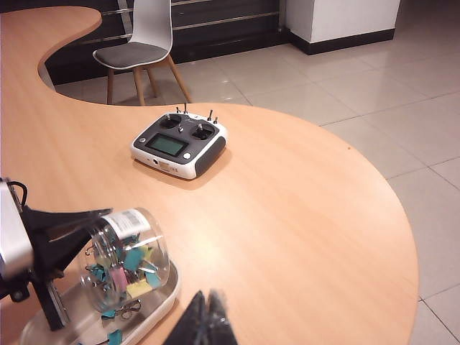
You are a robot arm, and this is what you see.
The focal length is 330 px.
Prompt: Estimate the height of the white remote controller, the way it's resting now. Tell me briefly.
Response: The white remote controller stands 60 millimetres high.

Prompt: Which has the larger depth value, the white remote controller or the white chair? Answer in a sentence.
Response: Comparing how far the white remote controller and the white chair are from the camera, the farther is the white chair.

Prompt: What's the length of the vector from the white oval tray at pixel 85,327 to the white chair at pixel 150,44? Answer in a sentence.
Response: Taking depth into account, the white oval tray at pixel 85,327 and the white chair at pixel 150,44 are 2157 millimetres apart.

